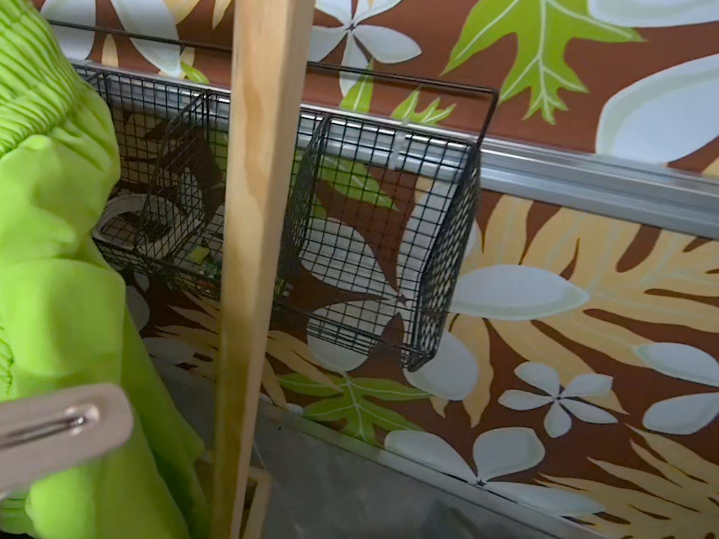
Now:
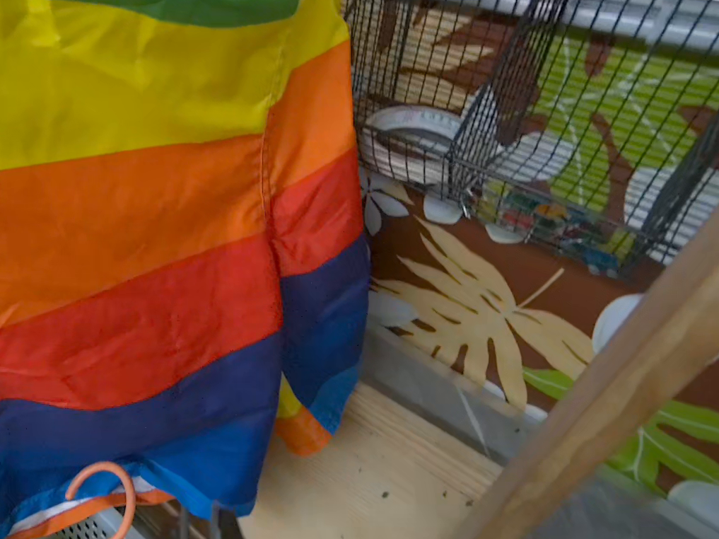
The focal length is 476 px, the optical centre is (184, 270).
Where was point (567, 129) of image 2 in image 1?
hidden
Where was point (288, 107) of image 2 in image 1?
out of view
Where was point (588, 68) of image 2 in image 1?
hidden
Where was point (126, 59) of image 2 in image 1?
out of view
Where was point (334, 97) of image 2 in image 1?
hidden
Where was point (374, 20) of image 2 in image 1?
hidden
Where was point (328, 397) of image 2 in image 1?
hidden
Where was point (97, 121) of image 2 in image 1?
out of view
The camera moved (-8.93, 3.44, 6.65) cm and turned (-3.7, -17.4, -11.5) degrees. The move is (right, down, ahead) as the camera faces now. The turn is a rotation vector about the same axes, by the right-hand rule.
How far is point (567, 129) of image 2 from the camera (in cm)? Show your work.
In image 1: hidden, so can't triangulate
Depth by eye ~ 39.7 cm
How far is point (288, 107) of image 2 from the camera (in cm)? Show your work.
In image 1: out of view, so can't triangulate
Depth by eye ~ 31.8 cm
